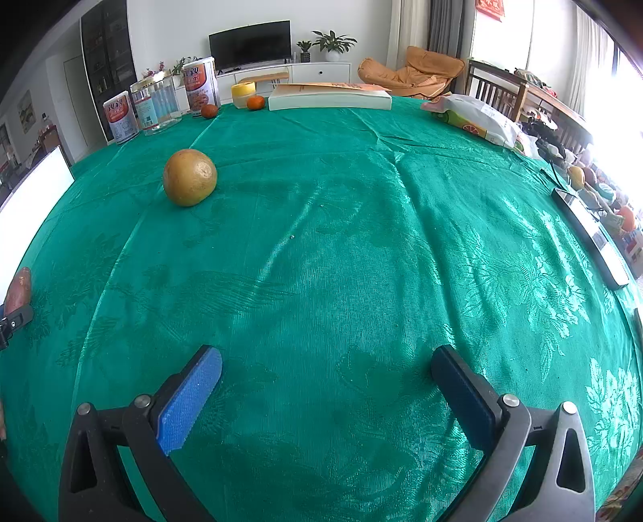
In this image, is point x=523, y=381 over 0.06 metres away from the camera?
1. Yes 2. No
1.
Need depth of point x=372, y=485 from the camera.
1. 0.050 metres 2. 0.075 metres
2.
the depth at point x=137, y=383?
1. 0.432 metres 2. 0.097 metres 3. 0.160 metres 4. 0.263 metres
2.
does the camera sit more than 0.6 metres from point x=403, y=128
1. No 2. Yes
1.
the depth at point x=274, y=132?
1. 0.070 metres 2. 0.137 metres 3. 0.269 metres 4. 0.528 metres
3.
Please tell me the depth of point x=440, y=113 as seen from the camera.
1. 0.613 metres 2. 0.311 metres
2.
I want to know how far point x=199, y=121 is from the camera.
1. 0.170 metres 2. 0.340 metres 3. 0.240 metres
2.
